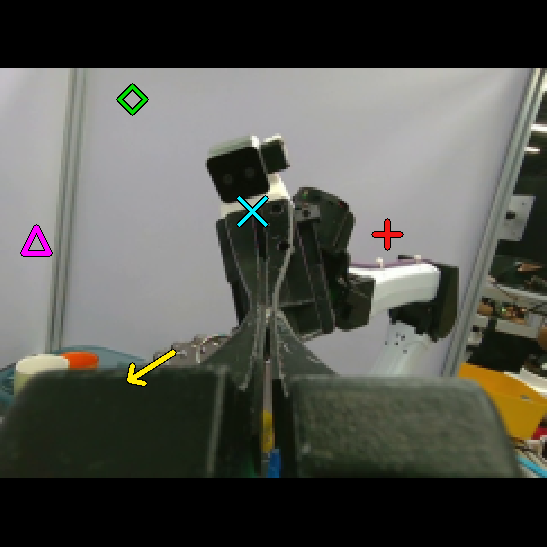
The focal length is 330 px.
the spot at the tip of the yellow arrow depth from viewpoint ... 3.5 cm
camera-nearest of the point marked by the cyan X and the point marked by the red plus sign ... the point marked by the cyan X
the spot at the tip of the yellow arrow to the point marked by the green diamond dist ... 96.1 cm
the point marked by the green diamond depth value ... 81.5 cm
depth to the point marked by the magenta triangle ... 79.9 cm
